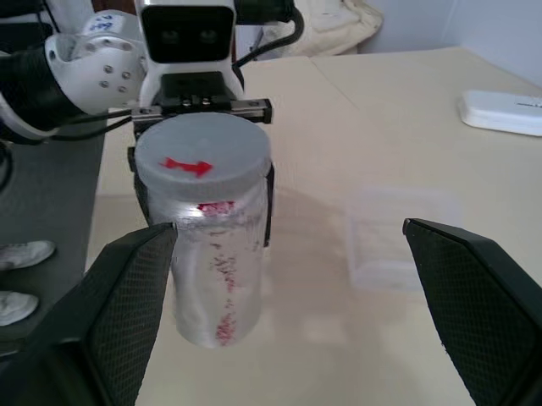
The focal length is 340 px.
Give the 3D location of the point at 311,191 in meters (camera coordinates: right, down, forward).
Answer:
(0.052, -0.013, 0.384)

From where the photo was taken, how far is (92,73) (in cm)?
23.8

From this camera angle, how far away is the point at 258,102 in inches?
7.02

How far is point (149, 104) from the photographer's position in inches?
7.73

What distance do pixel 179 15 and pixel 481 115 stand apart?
50.7 cm

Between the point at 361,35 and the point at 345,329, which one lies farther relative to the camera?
the point at 361,35

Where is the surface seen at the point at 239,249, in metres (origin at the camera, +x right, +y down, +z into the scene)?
(-0.010, 0.018, 0.128)

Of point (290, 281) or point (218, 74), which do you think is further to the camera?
point (290, 281)

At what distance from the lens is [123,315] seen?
65 millimetres

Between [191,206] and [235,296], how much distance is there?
0.161 ft

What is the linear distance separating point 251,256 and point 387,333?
0.597 feet

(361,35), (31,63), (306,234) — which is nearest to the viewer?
(31,63)

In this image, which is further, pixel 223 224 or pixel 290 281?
pixel 290 281

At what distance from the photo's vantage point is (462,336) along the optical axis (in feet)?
0.243

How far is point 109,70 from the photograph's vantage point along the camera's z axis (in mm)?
240

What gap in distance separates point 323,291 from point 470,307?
0.225 metres

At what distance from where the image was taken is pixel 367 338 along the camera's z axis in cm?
25.9

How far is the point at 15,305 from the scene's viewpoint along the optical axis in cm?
100.2

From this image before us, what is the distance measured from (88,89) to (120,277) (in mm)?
227

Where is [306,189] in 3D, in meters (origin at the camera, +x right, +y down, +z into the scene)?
(0.047, -0.015, 0.385)

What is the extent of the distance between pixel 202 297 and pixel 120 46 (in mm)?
194

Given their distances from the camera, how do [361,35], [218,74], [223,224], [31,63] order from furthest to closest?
[361,35] → [31,63] → [218,74] → [223,224]

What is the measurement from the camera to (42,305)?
41.48 inches
